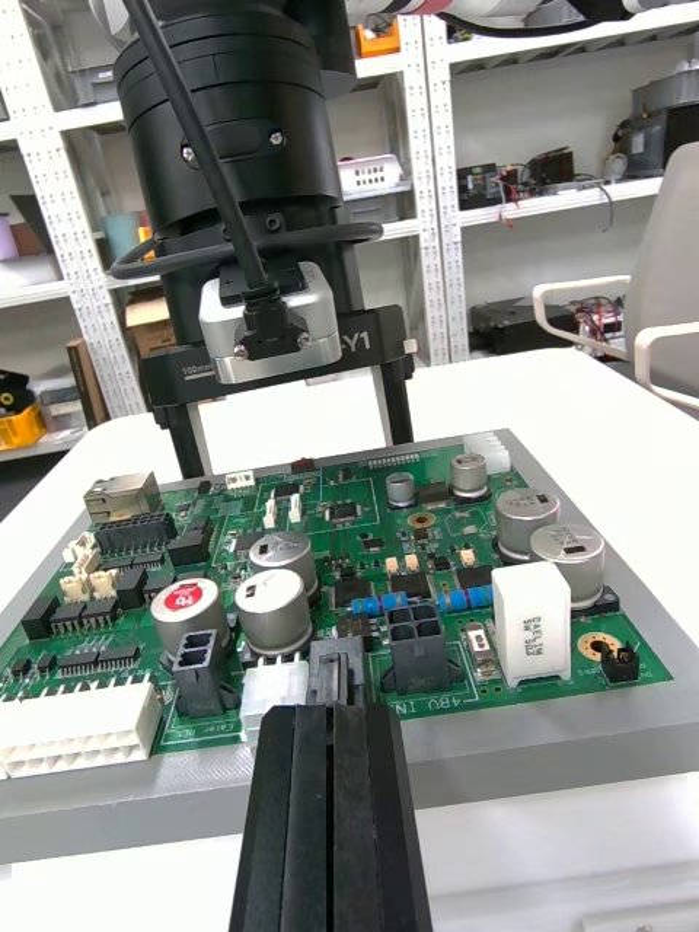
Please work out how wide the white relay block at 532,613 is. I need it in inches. 0.6
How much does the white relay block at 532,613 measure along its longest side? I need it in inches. 1.0
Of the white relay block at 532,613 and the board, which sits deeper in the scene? board
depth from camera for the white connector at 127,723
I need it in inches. 4.8
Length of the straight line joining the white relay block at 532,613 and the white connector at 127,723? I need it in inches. 3.5
